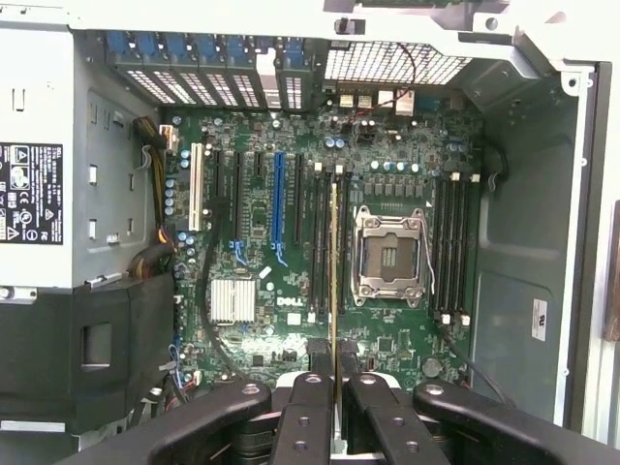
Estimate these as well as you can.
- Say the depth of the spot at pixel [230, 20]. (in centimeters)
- Around 23.2 centimeters.
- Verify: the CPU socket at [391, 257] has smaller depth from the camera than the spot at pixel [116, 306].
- Nope.
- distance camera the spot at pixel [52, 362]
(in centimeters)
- Around 24.6 centimeters.
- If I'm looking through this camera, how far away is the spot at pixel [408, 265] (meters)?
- Around 0.391 meters.
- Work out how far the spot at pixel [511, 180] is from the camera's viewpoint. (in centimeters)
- Around 33.8 centimeters.
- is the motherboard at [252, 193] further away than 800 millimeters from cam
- Nope.
